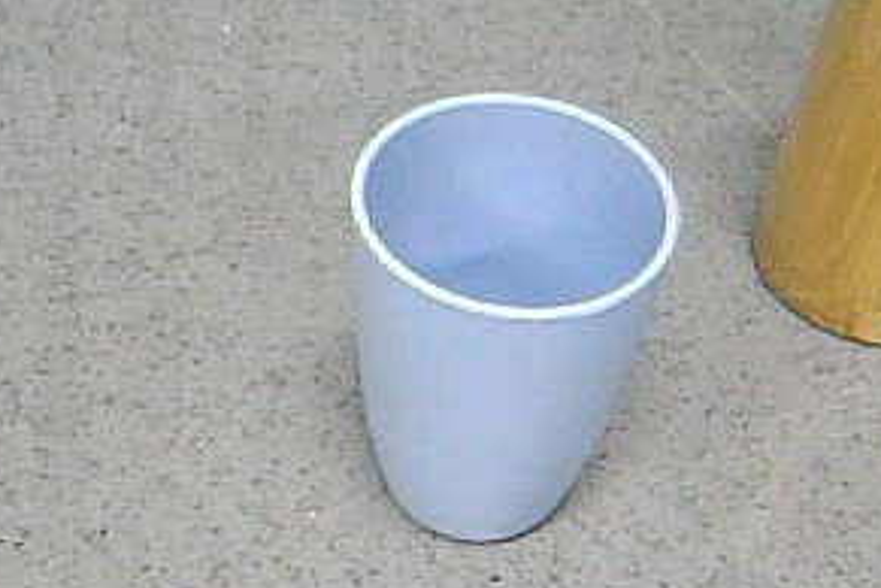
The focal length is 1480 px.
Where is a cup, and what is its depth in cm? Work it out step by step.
Pixel: (513, 219)
Edge pixels: (514, 95), (514, 534)
Size in the image = 534 - 95 = 439 px
True size ~ 11.8 cm
Distance from the camera = focal length * true size / size in the image = 1480 * 11.8 / 439 = 39.8 cm
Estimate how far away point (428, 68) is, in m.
0.558
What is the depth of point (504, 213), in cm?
39.8
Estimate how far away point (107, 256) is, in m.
0.484
